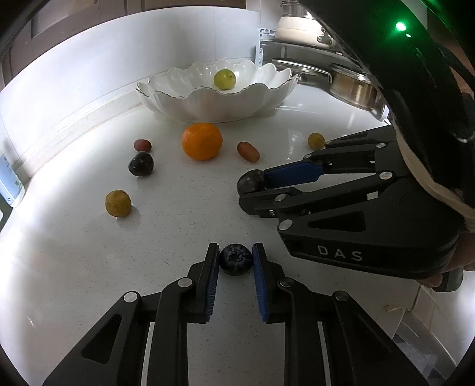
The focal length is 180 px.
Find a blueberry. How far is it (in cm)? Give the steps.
Position in the image: (234, 257)
Edges: (223, 270), (248, 249)
Apparent size = sqrt((248 - 223)^2 + (270 - 249)^2) = 33 px
Real size: about 2.1 cm
Depth = focal length * real size / apparent size = 180 * 2.1 / 33 = 11.5 cm
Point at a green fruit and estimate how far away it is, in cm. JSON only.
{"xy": [225, 78], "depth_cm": 31.8}
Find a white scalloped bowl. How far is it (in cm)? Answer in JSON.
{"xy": [200, 95], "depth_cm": 17.6}
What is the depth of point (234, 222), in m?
0.147
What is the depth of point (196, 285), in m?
0.076
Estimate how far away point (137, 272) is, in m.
0.117
